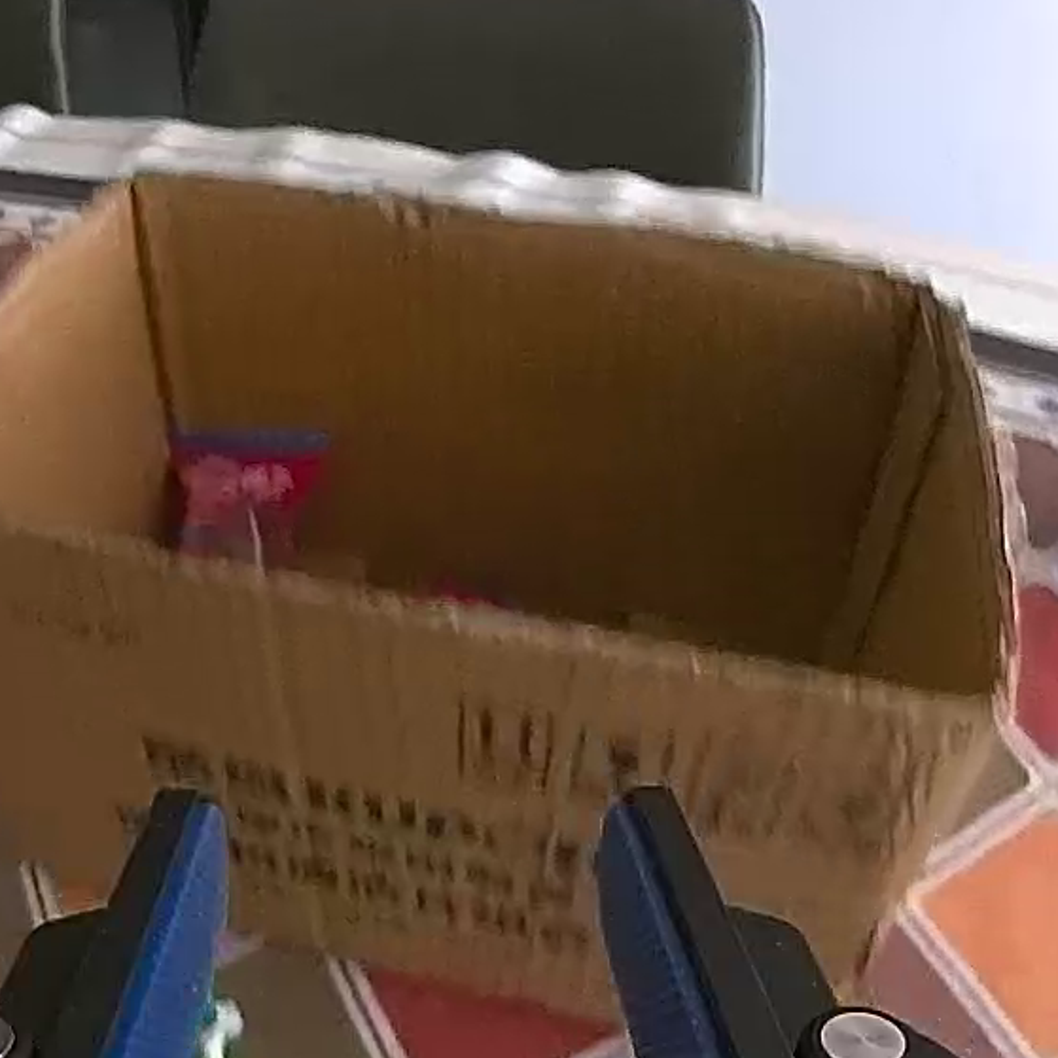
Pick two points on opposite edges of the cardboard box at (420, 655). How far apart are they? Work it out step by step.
Actual size ≈ 19.3 cm
Edge pixels: (369, 956), (496, 215)
Size in pixels = √((496 - 369)² + (956 - 215)²) = 752 px
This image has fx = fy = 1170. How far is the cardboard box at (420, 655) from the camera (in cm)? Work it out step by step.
Depth = focal length × actual size / size in pixels = 1170 × 19.3 / 752 = 30.0 cm
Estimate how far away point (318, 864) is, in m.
0.255
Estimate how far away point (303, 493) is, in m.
0.370
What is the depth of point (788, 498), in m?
0.324
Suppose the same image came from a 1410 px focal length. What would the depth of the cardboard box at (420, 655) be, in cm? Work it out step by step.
Depth = focal length × actual size / size in pixels = 1410 × 19.3 / 752 = 36.2 cm
